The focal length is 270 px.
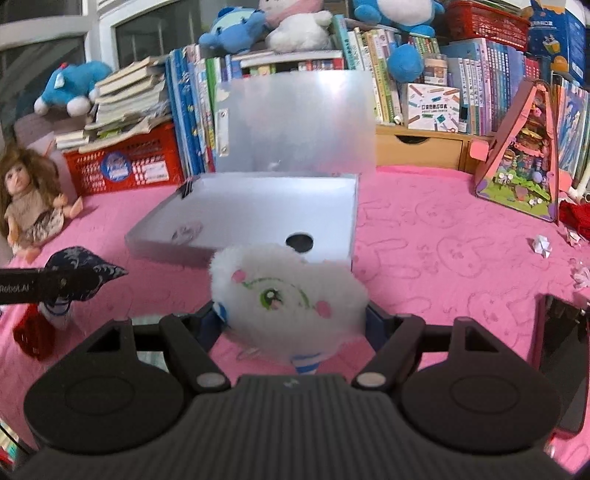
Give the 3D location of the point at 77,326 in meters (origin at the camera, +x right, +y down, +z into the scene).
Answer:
(-0.253, 0.108, 0.237)

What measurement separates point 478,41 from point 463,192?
1.165ft

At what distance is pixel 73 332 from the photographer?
0.23 metres

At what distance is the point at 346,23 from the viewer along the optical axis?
1.426 ft

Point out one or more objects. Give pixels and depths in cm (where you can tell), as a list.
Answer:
- doll (29, 203)
- pouch (76, 258): 18.8 cm
- dark phone (564, 362)
- pink toy house (524, 166): 34.6 cm
- white fluffy plush (288, 292): 11.6 cm

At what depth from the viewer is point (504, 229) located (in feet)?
1.10

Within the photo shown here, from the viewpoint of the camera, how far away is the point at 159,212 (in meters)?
0.40

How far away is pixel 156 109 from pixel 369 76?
0.42 meters

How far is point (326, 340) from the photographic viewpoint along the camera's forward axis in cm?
11.1

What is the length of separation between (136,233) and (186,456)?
38.0cm

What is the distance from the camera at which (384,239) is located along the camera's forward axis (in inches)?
13.54

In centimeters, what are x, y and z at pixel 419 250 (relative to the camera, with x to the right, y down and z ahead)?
(15.8, 1.9, 31.7)

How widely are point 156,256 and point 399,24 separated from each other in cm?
64.3

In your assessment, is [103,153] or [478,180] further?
[103,153]

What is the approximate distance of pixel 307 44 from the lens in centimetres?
45.0

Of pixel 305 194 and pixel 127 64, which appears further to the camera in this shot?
pixel 127 64

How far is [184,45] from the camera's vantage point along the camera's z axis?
68.1 centimetres

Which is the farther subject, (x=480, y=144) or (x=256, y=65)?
(x=256, y=65)
